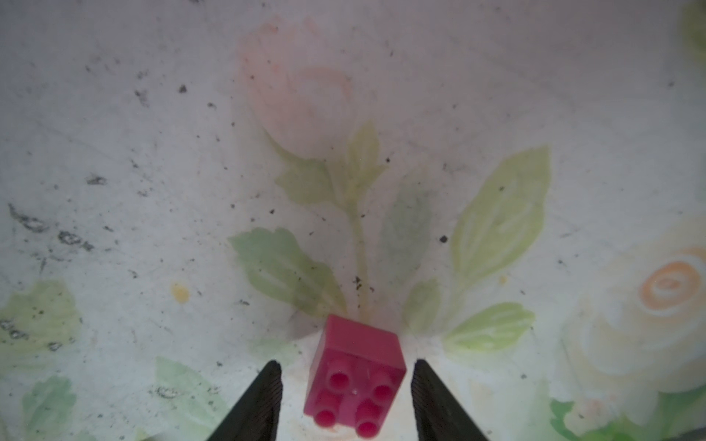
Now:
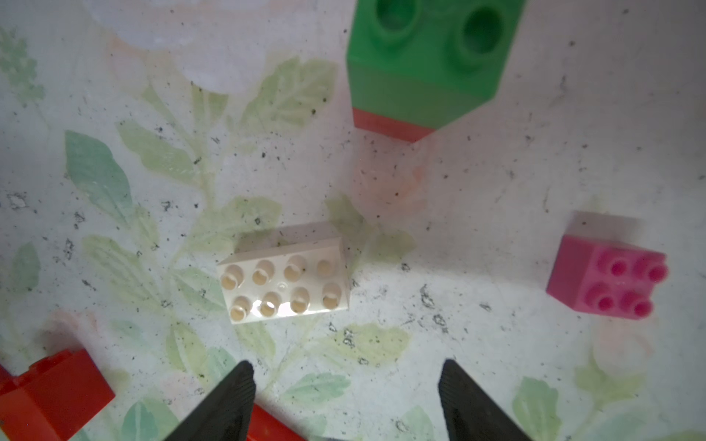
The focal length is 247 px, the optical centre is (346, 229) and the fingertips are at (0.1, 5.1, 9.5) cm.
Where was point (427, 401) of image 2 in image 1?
[159, 346]
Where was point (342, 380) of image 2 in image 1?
[58, 381]
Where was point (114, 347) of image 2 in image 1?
out of view
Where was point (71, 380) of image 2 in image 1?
out of view
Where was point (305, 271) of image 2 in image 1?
out of view
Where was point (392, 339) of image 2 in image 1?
[51, 298]
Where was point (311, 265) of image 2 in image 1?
out of view
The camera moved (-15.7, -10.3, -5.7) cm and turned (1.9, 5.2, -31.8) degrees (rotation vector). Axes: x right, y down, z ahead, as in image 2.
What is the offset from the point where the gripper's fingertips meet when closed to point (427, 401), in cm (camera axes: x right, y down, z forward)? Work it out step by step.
Same point in image 1: (159, 346)
Lens distortion: small
With the camera's turn undone = (159, 346) rotated by (-1.9, -5.2, 31.8) degrees = (79, 232)
Parallax in x = 79 − 427 = -348 px
Pixels from centre = 79 − 346 = -267 px
Depth = (focal length × move right − pixels from centre × move ahead) ÷ parallax = (247 × (-15.7) − (-267) × (-5.7)) ÷ (-348) = (-3877.9 − 1521.9) ÷ (-348) = -5399.8 ÷ (-348) = 15.5 cm
Right of the camera ≈ 5.1 cm
Down from the camera ≈ 10.1 cm
From the fingertips = (right, down, depth) − fingertips = (5.1, 10.1, 15.5) − (0.1, 5.1, 9.5) = (5.0, 5.0, 6.0) cm
If I closed now, would that point be between the fingertips? no
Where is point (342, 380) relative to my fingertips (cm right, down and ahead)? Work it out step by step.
Same point in image 1: (58, 381)
Lens distortion: small
With the camera's turn undone = (58, 381) rotated by (-1.9, -5.2, 31.8) degrees = (-52, 205)
Parallax in x = -52 − 342 = -394 px
Pixels from centre = -52 − 346 = -398 px
Depth = (focal length × move right − pixels from centre × move ahead) ÷ parallax = (247 × (-15.7) − (-398) × (-5.7)) ÷ (-394) = (-3877.9 − 2268.6) ÷ (-394) = -6146.5 ÷ (-394) = 15.6 cm
Right of the camera ≈ -0.3 cm
Down from the camera ≈ 8.8 cm
From the fingertips = (right, down, depth) − fingertips = (-0.3, 8.8, 15.6) − (0.1, 5.1, 9.5) = (-0.4, 3.7, 6.1) cm
If I closed now, would that point be between the fingertips? no
